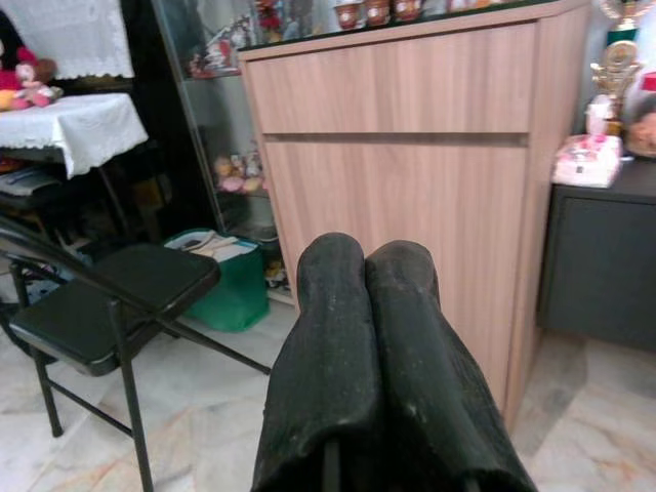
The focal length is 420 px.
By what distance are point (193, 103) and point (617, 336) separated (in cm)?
124.0

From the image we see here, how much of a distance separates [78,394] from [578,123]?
148.3cm

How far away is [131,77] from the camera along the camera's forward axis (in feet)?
4.039

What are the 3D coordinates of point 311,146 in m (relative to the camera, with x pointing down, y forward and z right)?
(-0.191, 0.810, -0.038)

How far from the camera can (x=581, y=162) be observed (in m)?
0.716

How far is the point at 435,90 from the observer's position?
627 millimetres

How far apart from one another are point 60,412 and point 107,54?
103.5cm

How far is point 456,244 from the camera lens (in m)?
0.733

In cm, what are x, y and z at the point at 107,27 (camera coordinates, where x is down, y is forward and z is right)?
(-61.7, 116.8, -63.7)

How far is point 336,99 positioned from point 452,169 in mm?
238

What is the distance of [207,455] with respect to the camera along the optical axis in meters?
0.950

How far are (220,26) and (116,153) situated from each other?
1.651 ft

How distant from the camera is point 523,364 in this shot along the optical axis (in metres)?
0.838

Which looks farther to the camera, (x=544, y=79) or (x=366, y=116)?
(x=366, y=116)

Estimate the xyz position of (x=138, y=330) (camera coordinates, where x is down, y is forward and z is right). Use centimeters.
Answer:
(17.1, 80.1, -37.4)

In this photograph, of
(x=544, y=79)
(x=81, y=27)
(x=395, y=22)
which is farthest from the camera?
(x=81, y=27)

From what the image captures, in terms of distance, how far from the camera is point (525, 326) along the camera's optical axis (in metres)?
0.777

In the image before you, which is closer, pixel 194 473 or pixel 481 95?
pixel 481 95

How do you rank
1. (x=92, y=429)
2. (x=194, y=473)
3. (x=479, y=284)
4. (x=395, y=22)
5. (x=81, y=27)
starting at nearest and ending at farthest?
(x=395, y=22) → (x=479, y=284) → (x=194, y=473) → (x=92, y=429) → (x=81, y=27)

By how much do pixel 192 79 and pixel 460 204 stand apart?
3.047 ft

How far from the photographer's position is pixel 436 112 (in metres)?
0.642

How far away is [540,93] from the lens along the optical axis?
1.846 feet

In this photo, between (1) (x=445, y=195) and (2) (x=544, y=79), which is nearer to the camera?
(2) (x=544, y=79)
